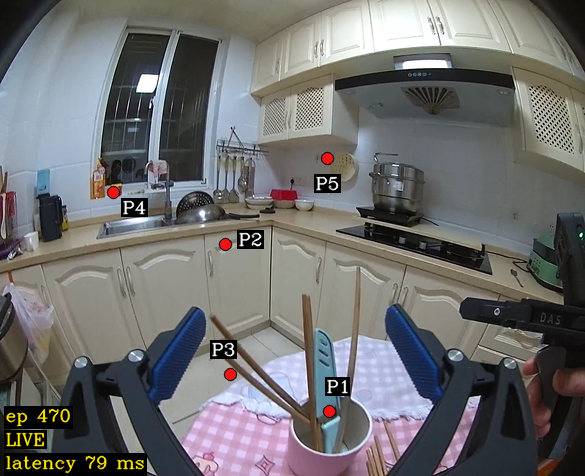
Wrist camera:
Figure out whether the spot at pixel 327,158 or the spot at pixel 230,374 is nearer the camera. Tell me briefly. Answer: The spot at pixel 230,374, I think.
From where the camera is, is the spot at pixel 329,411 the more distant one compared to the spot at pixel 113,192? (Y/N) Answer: N
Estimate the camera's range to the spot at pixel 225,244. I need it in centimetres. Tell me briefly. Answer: Roughly 115.2 cm.
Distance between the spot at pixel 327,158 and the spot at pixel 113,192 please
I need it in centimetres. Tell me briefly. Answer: Approximately 159.7 cm.
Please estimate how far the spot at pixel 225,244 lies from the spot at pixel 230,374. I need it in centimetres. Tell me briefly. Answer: approx 74.1 cm
